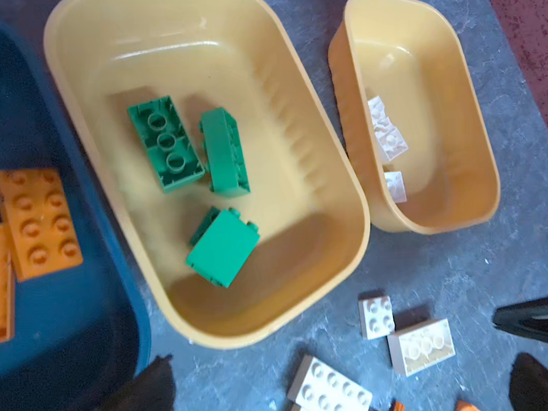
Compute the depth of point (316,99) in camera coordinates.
The z-distance from the camera to point (316,99) is 11.1 inches.
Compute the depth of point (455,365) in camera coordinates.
The z-distance from the camera to point (455,365) is 13.7 inches.
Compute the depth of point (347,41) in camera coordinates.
The z-distance from the camera to point (347,41) is 12.3 inches.
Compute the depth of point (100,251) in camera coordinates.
The z-distance from the camera to point (100,251) is 10.4 inches.
